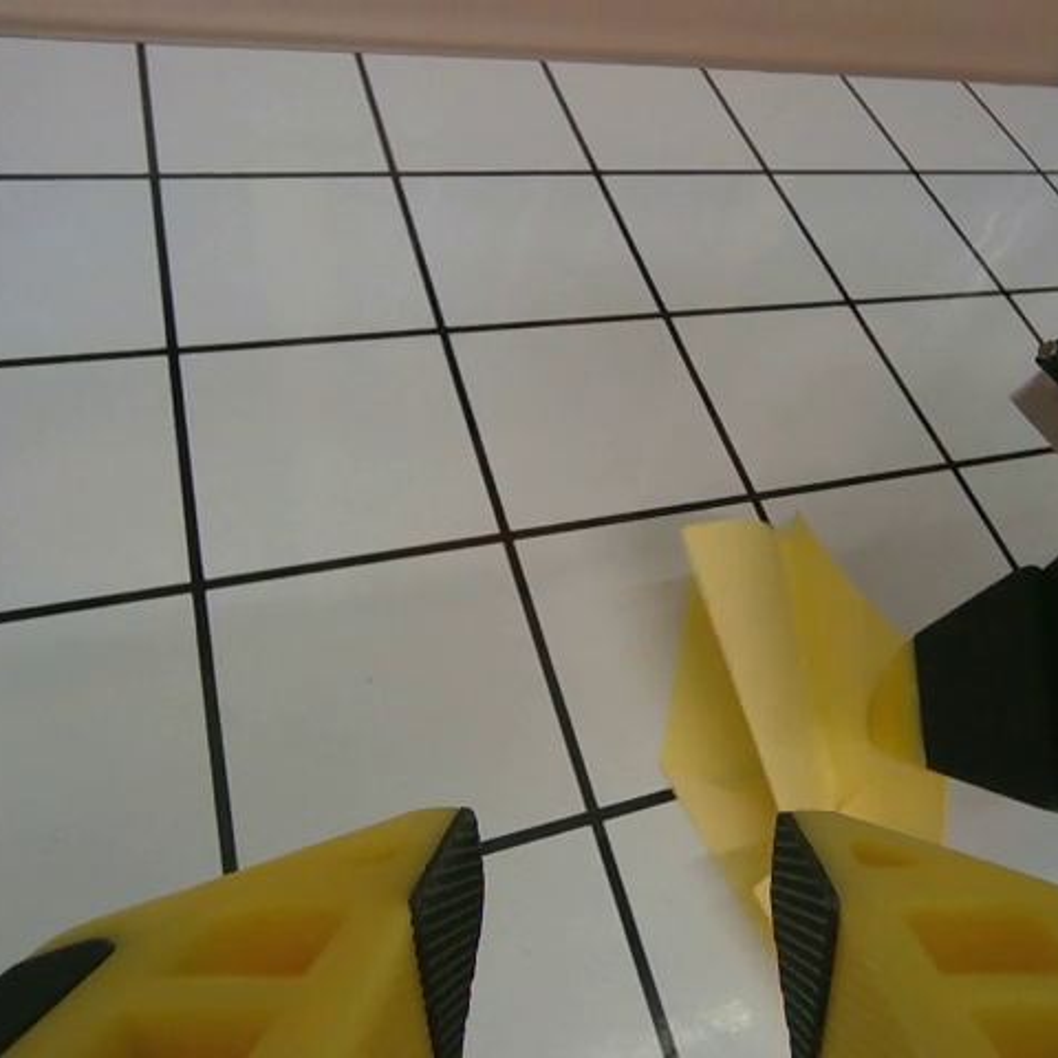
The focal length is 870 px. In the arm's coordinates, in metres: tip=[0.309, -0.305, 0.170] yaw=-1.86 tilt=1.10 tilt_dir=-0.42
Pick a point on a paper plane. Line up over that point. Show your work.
Paper plane: at (796, 684)
Going straight down, the gripper lands at: (462, 1022)
Error right in the image ≈ 0.097 m
Error up in the image ≈ 0.100 m
Image right, in the arm's axes = (cos(yaw), sin(yaw)) = (cos(-1.86), sin(-1.86)) = (-0.285, -0.958)
Image up, in the arm's axes = (-sin(yaw), cos(yaw)) = (0.958, -0.285)
Move = error right × image right + error up × image up = 0.097 × (-0.285, -0.958) + 0.100 × (0.958, -0.285) = (0.068, -0.121) m
Goal = tip + move = (0.309, -0.305) + (0.068, -0.121) = (0.377, -0.426) m
Distance to move = √(0.068² + (-0.121)²) = 0.139 m
Already lined up (within 0.02 m)? 0.139 ≥ 0.02, so no
